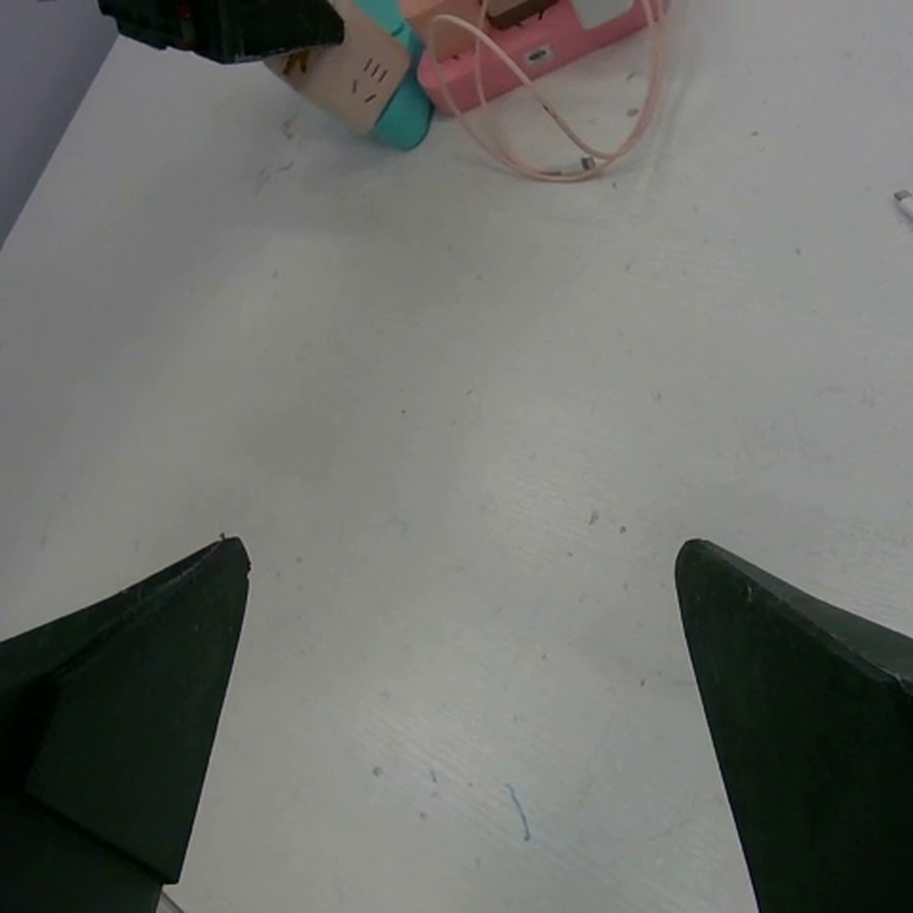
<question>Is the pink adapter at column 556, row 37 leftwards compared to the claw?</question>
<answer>nope</answer>
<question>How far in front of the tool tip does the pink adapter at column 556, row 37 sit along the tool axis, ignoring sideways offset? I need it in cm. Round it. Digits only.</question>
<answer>38</answer>
